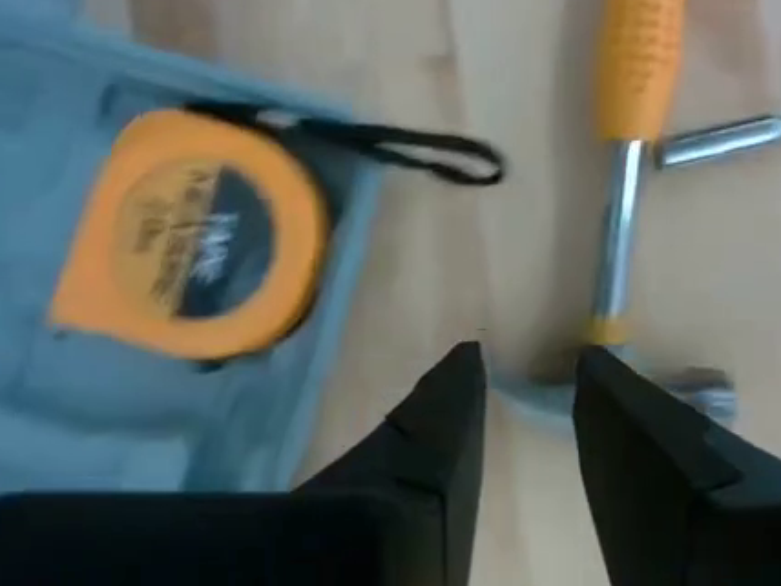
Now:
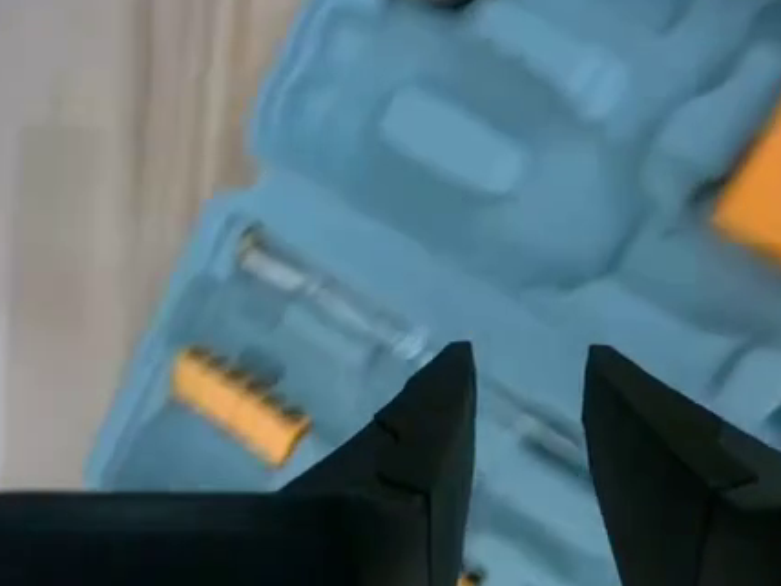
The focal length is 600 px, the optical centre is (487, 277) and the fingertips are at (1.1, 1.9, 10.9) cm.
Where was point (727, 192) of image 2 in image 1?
[57, 288]
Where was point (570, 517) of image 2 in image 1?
out of view
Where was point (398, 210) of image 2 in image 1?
out of view
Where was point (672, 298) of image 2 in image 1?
[53, 407]
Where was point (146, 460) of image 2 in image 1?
out of view
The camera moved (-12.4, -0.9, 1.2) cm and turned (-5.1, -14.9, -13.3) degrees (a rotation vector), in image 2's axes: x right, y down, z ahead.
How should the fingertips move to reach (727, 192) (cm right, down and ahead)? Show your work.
In image 1: (57, 288)
Lens distortion: small
Corrected for the turn = (57, 288) rotated by (5.1, 14.9, 13.3) degrees = (270, 166)
Shift in x = 270 - 727 = -457 px
Pixels from centre = 270 - 487 = -217 px
Depth = (focal length · move right - pixels from centre · move ahead) / shift = (600 · (-12.4) - (-217) · 1.2) / (-457) = (-7440 - (-260.4)) / (-457) = -7179.6 / (-457) = 15.7 cm
Right of the camera = (x - centre x) · depth / focal length = (727 - 487) · 15.7 / 600 = 6.3 cm
Down from the camera = (y - centre y) · depth / focal length = (192 - 277) · 15.7 / 600 = -2.2 cm
From the fingertips = (right, down, depth) - fingertips = (6.3, -2.2, 15.7) - (1.1, 1.9, 10.9) = (5.2, -4.1, 4.8) cm
Would closing now pinch that exact spot? no
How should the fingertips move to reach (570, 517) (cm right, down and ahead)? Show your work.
In image 1: out of view, so can't triangulate
Depth by eye ≈ 17.2 cm
Right of the camera = (x - centre x) · depth / focal length = (570 - 487) · 17.2 / 600 = 2.4 cm
Down from the camera = (y - centre y) · depth / focal length = (517 - 277) · 17.2 / 600 = 6.9 cm
From the fingertips = (right, down, depth) - fingertips = (2.4, 6.9, 17.2) - (1.1, 1.9, 10.9) = (1.3, 5.0, 6.3) cm
Would closing now pinch that exact spot? no
